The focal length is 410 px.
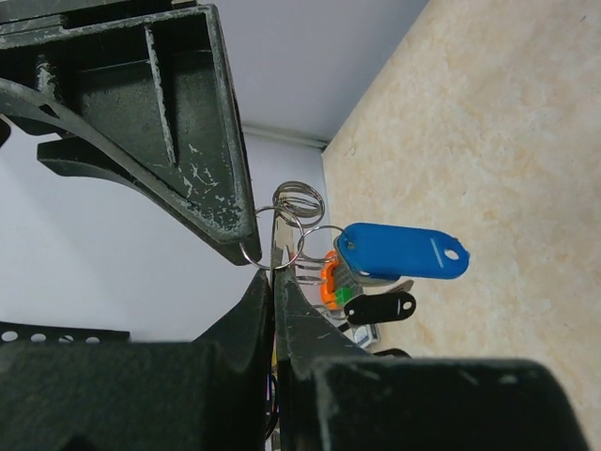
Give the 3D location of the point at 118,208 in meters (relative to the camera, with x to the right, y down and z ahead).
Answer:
(-0.386, -0.037, 0.835)

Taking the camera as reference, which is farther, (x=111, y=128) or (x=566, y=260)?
(x=566, y=260)

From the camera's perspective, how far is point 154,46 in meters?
0.134

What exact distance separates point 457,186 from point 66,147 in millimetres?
544

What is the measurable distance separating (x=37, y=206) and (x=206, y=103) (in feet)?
2.621

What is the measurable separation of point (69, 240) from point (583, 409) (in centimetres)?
82.7

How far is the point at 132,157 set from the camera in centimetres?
13.6

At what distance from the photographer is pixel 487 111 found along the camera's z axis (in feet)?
1.881

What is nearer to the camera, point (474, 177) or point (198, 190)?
point (198, 190)

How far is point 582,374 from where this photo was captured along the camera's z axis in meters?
0.415

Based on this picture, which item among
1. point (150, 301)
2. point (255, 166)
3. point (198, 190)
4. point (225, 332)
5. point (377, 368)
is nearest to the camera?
point (377, 368)

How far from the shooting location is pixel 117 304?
746 millimetres

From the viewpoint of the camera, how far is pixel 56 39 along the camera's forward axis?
0.129 meters

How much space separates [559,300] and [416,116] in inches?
15.46

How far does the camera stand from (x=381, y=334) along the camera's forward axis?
0.733m

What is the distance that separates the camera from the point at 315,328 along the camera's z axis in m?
0.092

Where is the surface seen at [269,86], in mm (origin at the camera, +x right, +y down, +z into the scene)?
(-73, -325, 948)

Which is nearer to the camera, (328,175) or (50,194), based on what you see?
(50,194)

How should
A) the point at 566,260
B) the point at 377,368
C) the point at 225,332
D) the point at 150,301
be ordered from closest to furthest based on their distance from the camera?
1. the point at 377,368
2. the point at 225,332
3. the point at 566,260
4. the point at 150,301

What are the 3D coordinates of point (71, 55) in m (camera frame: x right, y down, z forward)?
(-0.080, -0.059, 0.136)

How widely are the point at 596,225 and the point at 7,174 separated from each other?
3.155ft

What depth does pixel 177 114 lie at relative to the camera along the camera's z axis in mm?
140

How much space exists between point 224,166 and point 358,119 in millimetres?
834
